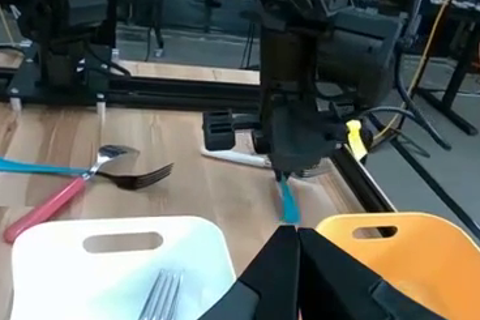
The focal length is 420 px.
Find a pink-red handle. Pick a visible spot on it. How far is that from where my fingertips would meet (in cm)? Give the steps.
Where the fingertips would meet: at (301, 243), depth ≈ 10.9 cm
Pink-red handle: at (48, 208), depth ≈ 40.7 cm
Forward = object depth − fingertip depth = 40.7 − 10.9 = 29.8 cm
Right of the fingertips ≈ -21.5 cm
Down from the fingertips ≈ 1.7 cm
Distance = √(forward² + right² + down²) = √(29.8² + (-21.5)² + 1.7²) = 36.8 cm
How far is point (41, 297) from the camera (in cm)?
29.7
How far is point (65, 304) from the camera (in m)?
0.318
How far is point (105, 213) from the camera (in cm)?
42.5
